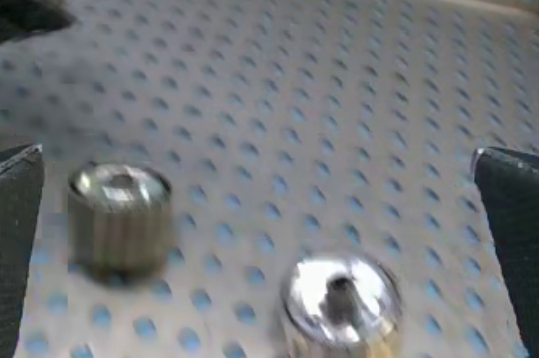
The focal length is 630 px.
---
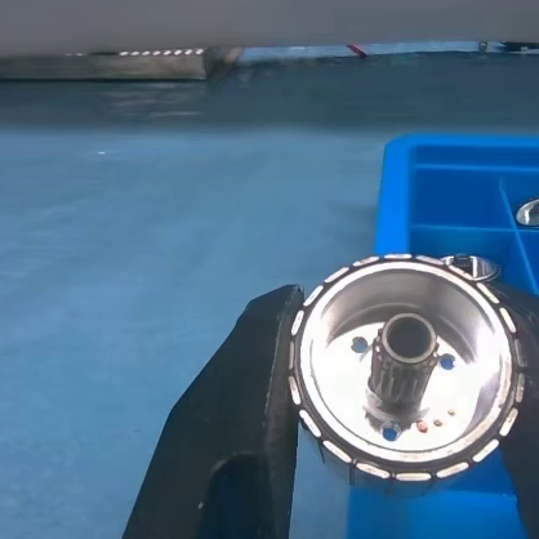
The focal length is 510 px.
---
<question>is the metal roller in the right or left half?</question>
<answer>right</answer>
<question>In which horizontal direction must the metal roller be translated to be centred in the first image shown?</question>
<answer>right</answer>
